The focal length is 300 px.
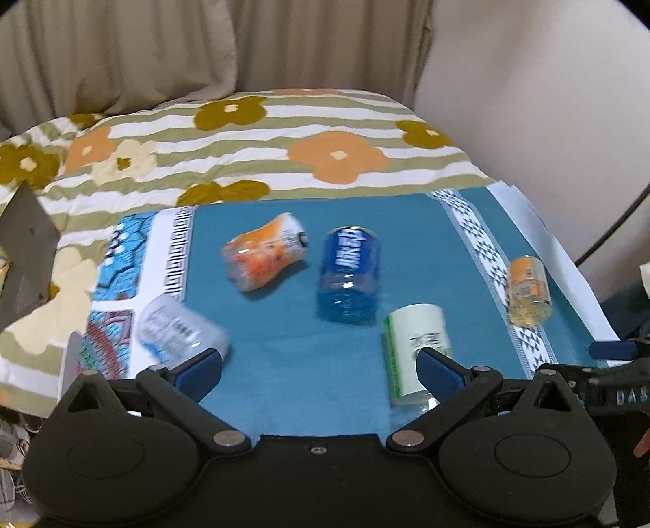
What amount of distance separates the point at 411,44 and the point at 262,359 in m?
1.510

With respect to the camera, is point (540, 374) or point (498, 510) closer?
point (498, 510)

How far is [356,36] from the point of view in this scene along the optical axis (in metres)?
1.045

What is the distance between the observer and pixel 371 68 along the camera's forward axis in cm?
120.2

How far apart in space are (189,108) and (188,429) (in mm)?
1210

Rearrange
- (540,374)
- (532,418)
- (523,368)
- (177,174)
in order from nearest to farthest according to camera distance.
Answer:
(532,418) < (540,374) < (523,368) < (177,174)

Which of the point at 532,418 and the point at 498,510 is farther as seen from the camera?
the point at 532,418

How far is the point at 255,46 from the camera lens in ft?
3.299

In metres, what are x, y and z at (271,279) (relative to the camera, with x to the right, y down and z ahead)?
(-0.051, -0.003, 0.325)

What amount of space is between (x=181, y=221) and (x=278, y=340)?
0.743 feet

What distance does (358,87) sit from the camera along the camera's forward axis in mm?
1275

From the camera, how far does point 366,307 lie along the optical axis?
0.303m

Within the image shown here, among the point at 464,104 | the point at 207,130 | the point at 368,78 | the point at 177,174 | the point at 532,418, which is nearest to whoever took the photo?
the point at 532,418

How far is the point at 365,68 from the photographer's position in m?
1.199

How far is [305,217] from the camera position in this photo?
418 millimetres

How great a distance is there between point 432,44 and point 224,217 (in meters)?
1.323

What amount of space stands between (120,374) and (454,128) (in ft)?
4.430

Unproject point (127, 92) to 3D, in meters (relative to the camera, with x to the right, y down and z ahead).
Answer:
(-0.880, -0.875, 0.981)

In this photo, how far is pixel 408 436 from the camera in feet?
0.199

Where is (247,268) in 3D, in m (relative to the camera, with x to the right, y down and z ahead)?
(-0.071, -0.014, 0.296)

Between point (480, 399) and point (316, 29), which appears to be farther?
point (316, 29)

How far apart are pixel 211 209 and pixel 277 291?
173 mm

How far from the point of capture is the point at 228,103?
954 mm
